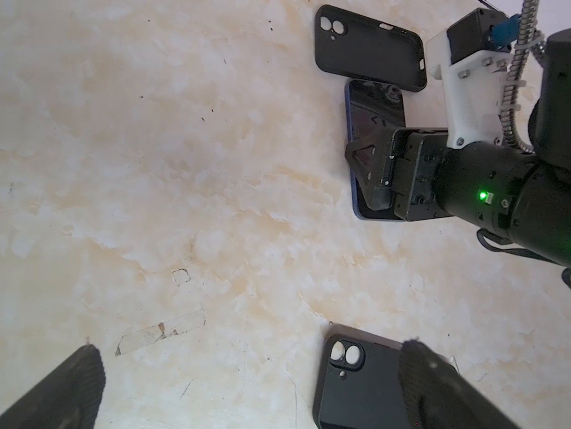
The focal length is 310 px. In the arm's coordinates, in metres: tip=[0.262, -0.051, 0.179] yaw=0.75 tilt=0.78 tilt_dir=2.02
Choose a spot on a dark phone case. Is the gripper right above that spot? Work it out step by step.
Dark phone case: pixel (375, 53)
Spot straight below the gripper: (185, 314)
Error right in the picture ≈ 0.209 m
Error up in the picture ≈ 0.266 m
Picture right, in the arm's axes = (cos(yaw), sin(yaw)) = (cos(0.75), sin(0.75)) = (0.732, 0.682)
Picture up, in the arm's axes = (-sin(yaw), cos(yaw)) = (-0.682, 0.732)
Move = error right × picture right + error up × picture up = 0.209 × (0.732, 0.682) + 0.266 × (-0.682, 0.732) = (-0.028, 0.337) m
Target = tip + move = (0.262, -0.051) + (-0.028, 0.337) = (0.234, 0.286) m
Distance to move = √((-0.028)² + 0.337²) = 0.338 m
Lined up (within 0.02 m)? 0.338 ≥ 0.02, so no
